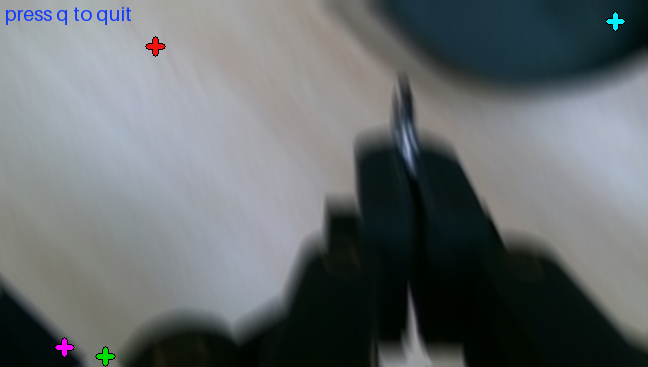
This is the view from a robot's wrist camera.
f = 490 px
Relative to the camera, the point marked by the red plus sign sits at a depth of 0.231 meters.
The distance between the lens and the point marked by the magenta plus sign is 0.255 meters.
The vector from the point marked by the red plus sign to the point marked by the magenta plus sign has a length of 0.154 meters.
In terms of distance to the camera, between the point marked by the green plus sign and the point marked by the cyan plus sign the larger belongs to the point marked by the green plus sign.
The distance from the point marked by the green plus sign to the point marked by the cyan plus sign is 0.287 meters.
